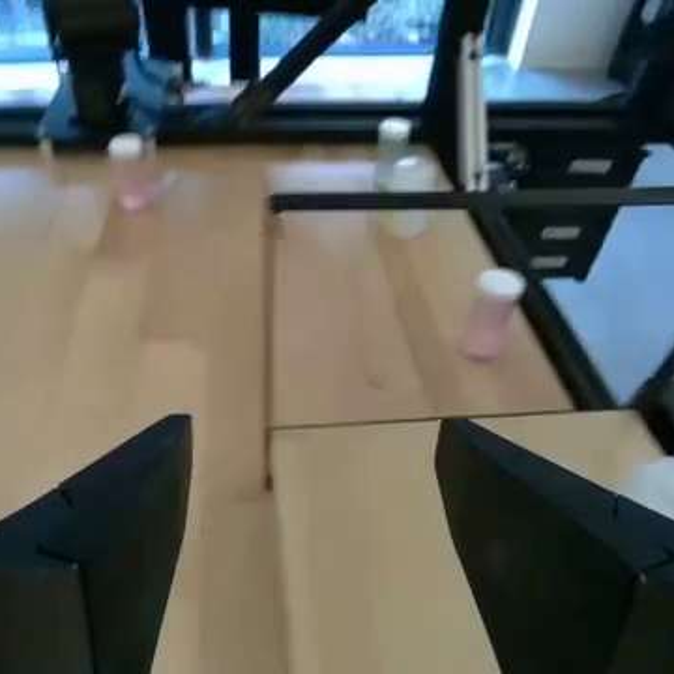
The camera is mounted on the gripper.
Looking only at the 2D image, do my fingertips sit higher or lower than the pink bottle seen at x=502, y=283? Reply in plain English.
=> The fingertips are lower in the 2D image.
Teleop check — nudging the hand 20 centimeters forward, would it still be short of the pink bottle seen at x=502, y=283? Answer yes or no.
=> Yes
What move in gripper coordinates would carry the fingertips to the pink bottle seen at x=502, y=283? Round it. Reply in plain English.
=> Shift 14 centimeters right, 4 centimeters down and 28 centimeters forward.
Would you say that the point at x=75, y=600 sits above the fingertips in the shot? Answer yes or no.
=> No.
